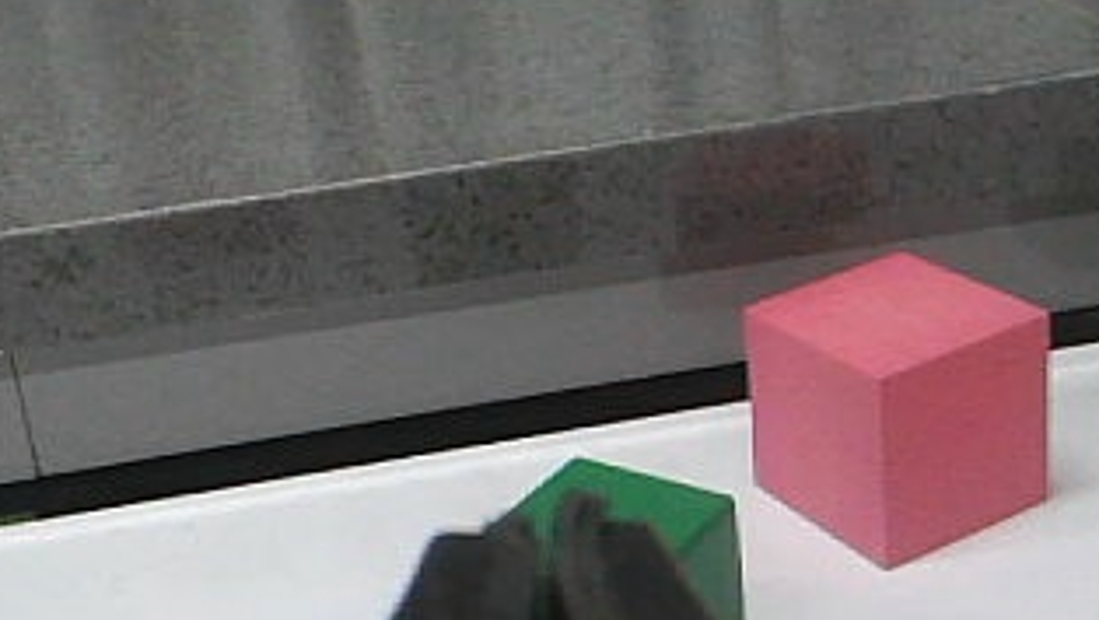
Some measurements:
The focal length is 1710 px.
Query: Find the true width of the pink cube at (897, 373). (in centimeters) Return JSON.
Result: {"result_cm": 8.1}
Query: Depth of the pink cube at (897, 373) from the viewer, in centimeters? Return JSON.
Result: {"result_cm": 44.9}
